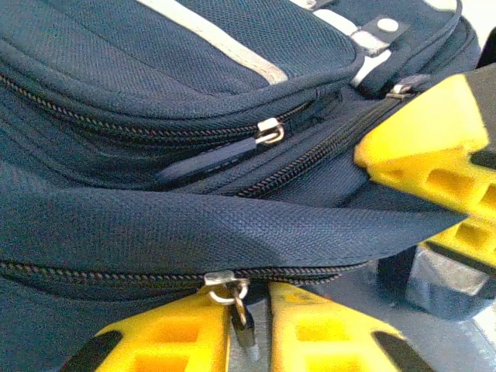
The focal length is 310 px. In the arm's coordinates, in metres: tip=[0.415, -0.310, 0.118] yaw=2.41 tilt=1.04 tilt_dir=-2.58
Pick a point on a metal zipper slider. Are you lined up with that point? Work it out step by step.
Metal zipper slider: pixel (222, 282)
Going straight down, the gripper lands at: (248, 299)
Gap right in the image ≈ -0.013 m
Gap up in the image ≈ 0.001 m
Image right, in the arm's axes = (cos(yaw), sin(yaw)) = (cos(2.41), sin(2.41)) = (-0.744, 0.668)
Image up, in the arm's axes = (-sin(yaw), cos(yaw)) = (-0.668, -0.744)
Move = gap right × image right + gap up × image up = -0.013 × (-0.744, 0.668) + 0.001 × (-0.668, -0.744) = (0.009, -0.009) m
Target = tip + move = (0.415, -0.310) + (0.009, -0.009) = (0.424, -0.319) m
Length of the move = √(0.009² + (-0.009)²) = 0.013 m
Lined up (within 0.02 m)? 0.013 < 0.02, so yes
